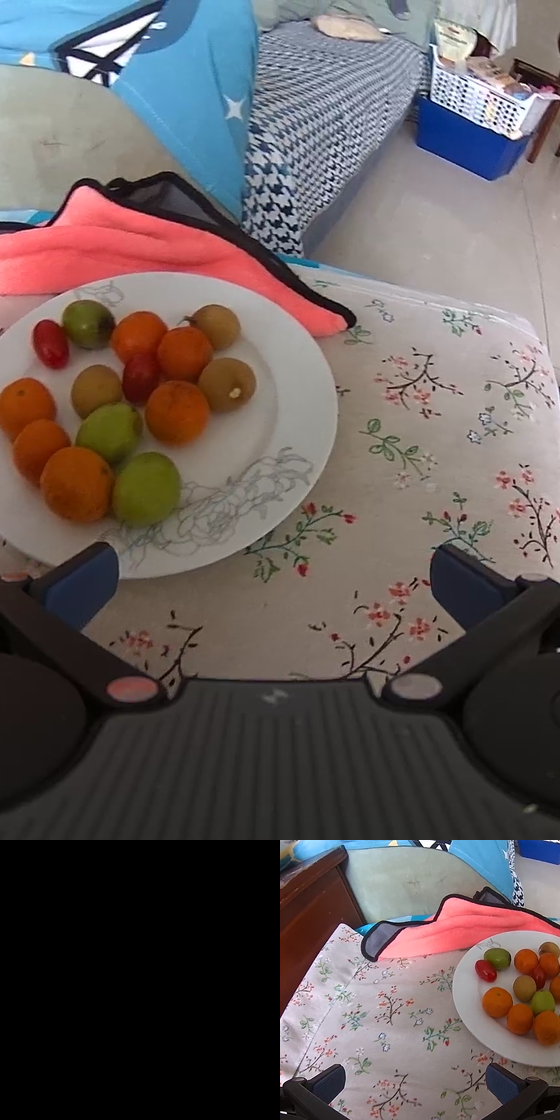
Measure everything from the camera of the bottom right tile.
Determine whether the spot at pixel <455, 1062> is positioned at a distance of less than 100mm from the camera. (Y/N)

N

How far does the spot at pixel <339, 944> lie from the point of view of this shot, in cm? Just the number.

37.1

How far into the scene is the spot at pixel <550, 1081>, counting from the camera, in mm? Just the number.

167

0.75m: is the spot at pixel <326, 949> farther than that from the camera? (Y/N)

N

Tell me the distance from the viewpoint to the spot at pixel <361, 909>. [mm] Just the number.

477

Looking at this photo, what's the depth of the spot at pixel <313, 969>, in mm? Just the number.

323

